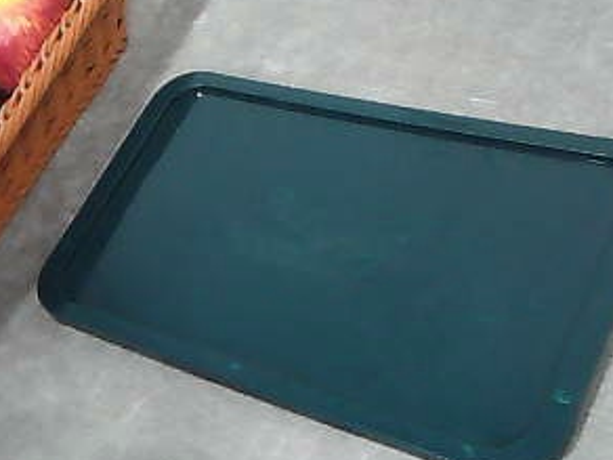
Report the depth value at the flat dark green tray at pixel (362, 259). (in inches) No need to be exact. 17
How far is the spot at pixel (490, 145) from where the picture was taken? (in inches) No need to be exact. 18
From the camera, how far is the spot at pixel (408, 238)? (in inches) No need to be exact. 17
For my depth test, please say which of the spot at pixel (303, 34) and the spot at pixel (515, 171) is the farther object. spot at pixel (303, 34)
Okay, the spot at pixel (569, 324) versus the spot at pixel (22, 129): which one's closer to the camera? spot at pixel (569, 324)
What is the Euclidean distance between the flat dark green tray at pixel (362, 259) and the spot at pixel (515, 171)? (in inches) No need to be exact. 3
